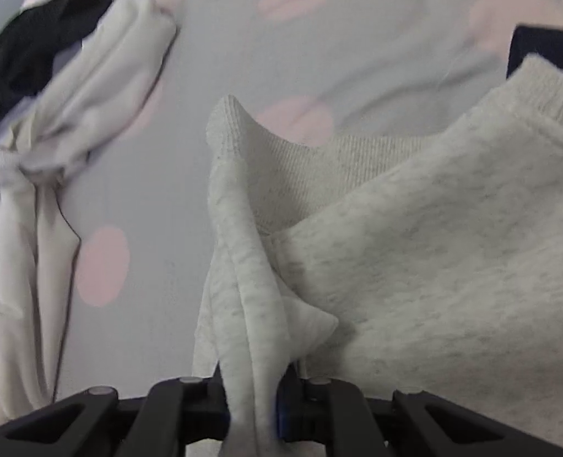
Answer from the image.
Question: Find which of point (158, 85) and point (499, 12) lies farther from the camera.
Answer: Point (158, 85)

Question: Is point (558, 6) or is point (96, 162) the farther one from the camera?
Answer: Point (96, 162)

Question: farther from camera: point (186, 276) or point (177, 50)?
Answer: Point (177, 50)

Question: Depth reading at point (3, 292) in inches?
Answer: 12.1 inches

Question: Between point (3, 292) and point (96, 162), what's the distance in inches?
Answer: 5.9 inches

